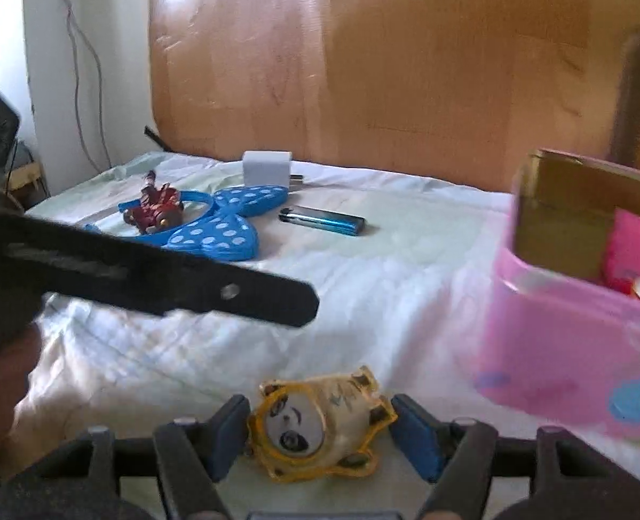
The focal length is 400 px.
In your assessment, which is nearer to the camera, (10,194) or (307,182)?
(307,182)

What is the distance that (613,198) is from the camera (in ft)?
1.09

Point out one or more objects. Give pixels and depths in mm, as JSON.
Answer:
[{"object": "yellow panda toy", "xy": [317, 433], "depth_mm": 115}]

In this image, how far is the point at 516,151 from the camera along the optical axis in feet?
1.41

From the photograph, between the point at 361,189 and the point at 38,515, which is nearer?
the point at 38,515

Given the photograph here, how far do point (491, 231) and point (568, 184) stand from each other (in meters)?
0.12

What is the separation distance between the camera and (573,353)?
0.13m

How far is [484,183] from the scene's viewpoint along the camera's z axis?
46.5cm

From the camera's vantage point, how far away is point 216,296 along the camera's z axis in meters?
0.12

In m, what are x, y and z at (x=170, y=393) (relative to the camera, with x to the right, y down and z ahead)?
(-0.074, 0.063, 0.176)

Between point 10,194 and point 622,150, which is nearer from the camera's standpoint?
point 622,150

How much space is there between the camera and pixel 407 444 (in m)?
0.11

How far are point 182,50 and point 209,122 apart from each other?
0.14 meters

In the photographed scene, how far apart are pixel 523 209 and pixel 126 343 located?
375 millimetres

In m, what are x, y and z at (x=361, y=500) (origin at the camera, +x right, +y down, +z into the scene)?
(0.015, 0.084, 0.121)

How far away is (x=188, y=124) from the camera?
63.0cm

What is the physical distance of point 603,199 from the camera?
1.117 feet

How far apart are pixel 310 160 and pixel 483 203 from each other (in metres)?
0.26
